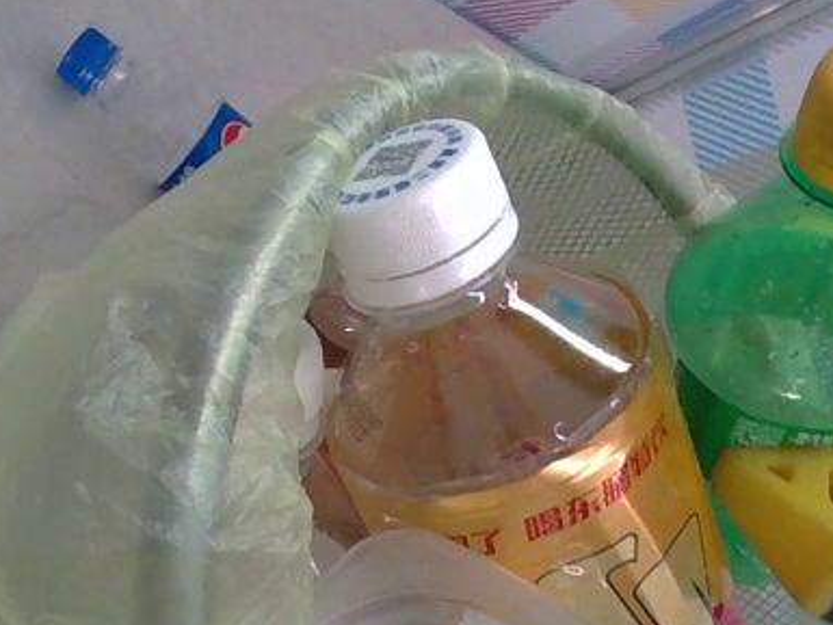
What's the length of the vector from the white cap at pixel 427,219 to the orange label at pixel 609,528 in cm? Roughly is fine. -> 6 cm.
How broad is the white cap at pixel 427,219 in cm? Roughly is fine. -> 3 cm.
Which of these is closer to the viewer: the blue-capped bottle at pixel 143,107 or the green bottle at pixel 816,308? -> The green bottle.
